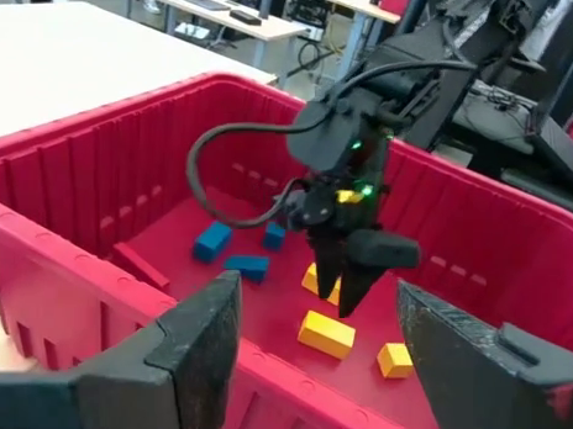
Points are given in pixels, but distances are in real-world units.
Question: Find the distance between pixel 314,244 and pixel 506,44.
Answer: About 0.345 m apart.

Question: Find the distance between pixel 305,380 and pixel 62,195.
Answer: About 0.321 m apart.

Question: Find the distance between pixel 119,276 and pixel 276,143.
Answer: About 0.411 m apart.

